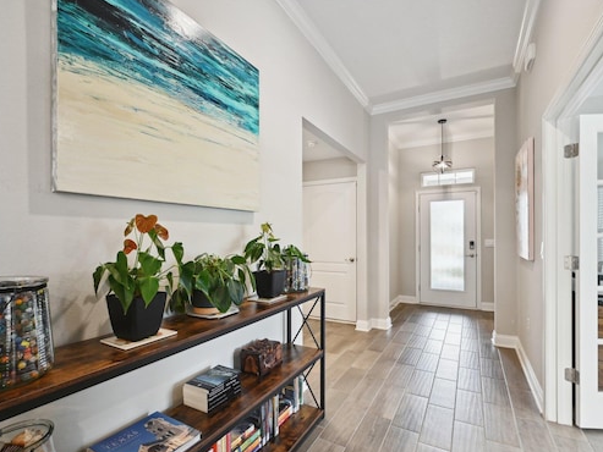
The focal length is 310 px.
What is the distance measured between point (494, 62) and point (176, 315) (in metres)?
3.54

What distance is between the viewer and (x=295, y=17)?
2304 millimetres

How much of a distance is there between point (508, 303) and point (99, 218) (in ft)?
12.5

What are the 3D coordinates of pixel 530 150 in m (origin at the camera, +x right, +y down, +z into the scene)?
(1.81, -0.59, 2.50)

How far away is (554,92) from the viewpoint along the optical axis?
1.90 m

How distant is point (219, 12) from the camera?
162cm

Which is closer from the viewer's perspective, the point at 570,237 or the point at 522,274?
the point at 570,237

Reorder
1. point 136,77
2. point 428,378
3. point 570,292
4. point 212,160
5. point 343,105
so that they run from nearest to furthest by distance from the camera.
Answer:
point 136,77, point 212,160, point 570,292, point 428,378, point 343,105

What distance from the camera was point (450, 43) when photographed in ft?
8.93

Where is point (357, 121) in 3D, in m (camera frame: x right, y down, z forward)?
(0.64, -1.20, 3.62)

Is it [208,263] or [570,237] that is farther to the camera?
[570,237]

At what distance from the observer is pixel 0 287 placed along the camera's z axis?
0.67 meters

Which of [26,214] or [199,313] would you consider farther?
[199,313]

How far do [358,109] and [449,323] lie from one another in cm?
305

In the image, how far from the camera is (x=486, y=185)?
4931 mm

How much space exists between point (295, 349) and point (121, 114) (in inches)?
61.5

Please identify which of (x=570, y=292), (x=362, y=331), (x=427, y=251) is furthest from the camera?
(x=427, y=251)

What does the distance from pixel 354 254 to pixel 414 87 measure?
2077 millimetres

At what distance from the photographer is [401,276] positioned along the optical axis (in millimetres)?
5526

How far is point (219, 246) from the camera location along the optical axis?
61.4 inches

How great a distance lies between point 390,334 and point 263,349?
252 centimetres

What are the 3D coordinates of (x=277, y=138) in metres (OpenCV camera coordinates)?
(-0.17, -0.57, 2.04)

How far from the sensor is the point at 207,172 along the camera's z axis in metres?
1.45
